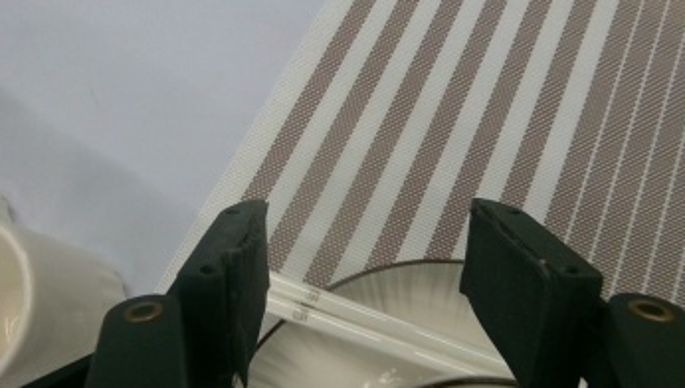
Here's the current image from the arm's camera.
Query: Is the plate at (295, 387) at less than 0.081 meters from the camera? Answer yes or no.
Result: No
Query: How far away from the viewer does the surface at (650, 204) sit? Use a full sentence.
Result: The estimated depth of the surface at (650, 204) from the camera is 0.211 meters.
